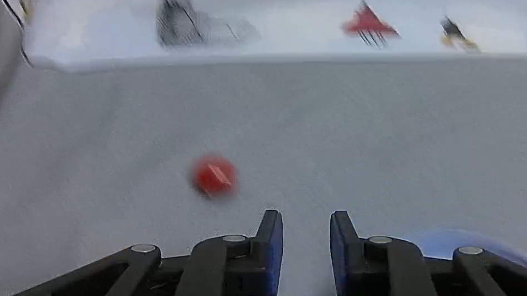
How wide is the red fruit at 213,174 from the gripper's point of view? Roughly is fine. Maybe 34 mm.
Checking: how far is the red fruit at 213,174 from my camera right now? Roughly is fine. I'd estimate 311 mm.
